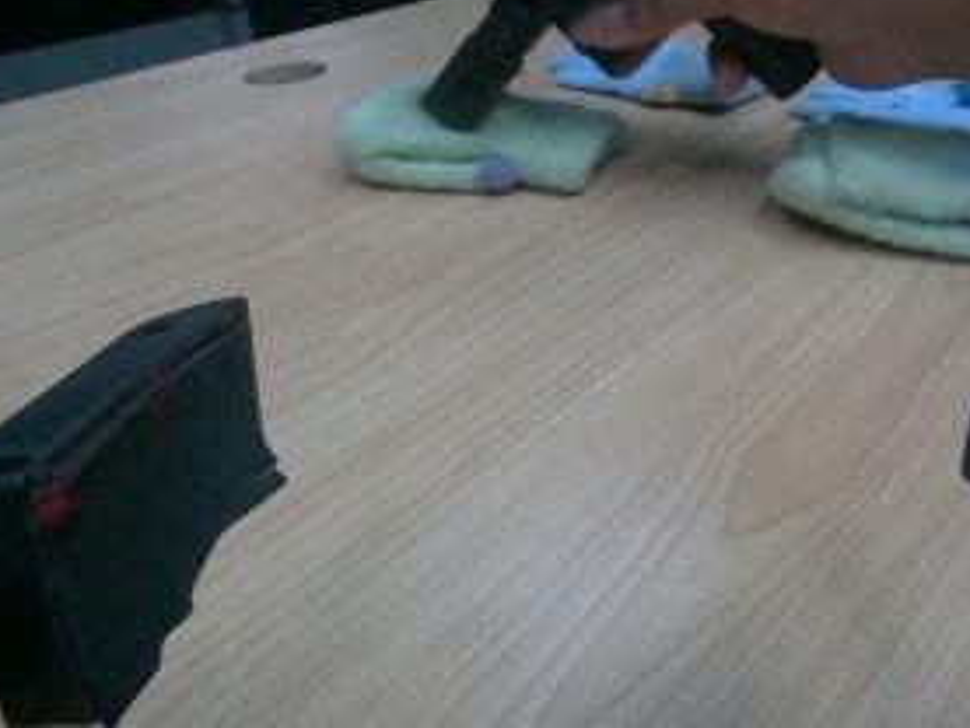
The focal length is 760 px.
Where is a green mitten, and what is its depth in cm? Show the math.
Location: (541, 141)
Endpoints: (343, 121), (598, 164)
Span in the image = sqrt((598 - 343)^2 + (164 - 121)^2) = 259 px
True span ≈ 10.6 cm
Distance from the camera = focal length * true span / span in the image = 760 * 10.6 / 259 = 31.1 cm
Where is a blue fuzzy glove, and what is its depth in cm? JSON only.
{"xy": [670, 82], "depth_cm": 38.2}
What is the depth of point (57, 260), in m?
0.276
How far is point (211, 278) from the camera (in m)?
0.260
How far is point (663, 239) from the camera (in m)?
0.270
